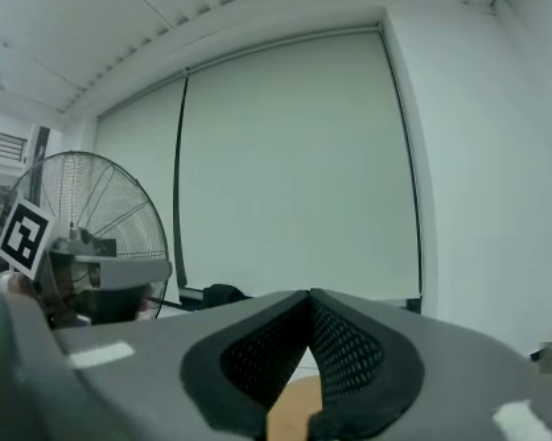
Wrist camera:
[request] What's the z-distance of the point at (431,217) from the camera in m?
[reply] Seen from the camera, the point at (431,217) lies at a depth of 0.836 meters.
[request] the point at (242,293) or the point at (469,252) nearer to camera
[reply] Of the point at (242,293) and the point at (469,252), the shallower in depth is the point at (469,252).
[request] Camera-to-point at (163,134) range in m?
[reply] From the lens, the point at (163,134) is about 1.674 meters away.
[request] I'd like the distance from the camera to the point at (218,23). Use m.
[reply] From the lens, the point at (218,23) is about 1.162 meters away.
